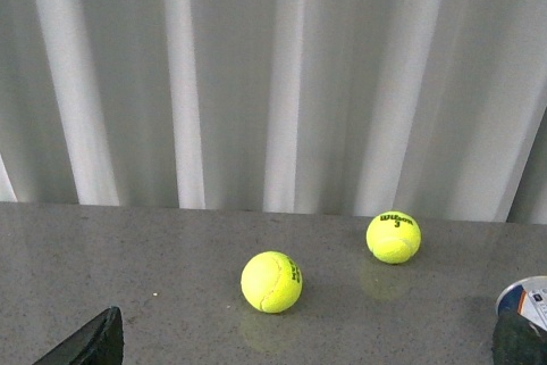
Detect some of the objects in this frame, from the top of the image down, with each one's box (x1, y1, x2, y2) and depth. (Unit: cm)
yellow tennis ball: [367, 210, 421, 264]; 57.6 cm
yellow tennis ball: [241, 251, 303, 313]; 47.1 cm

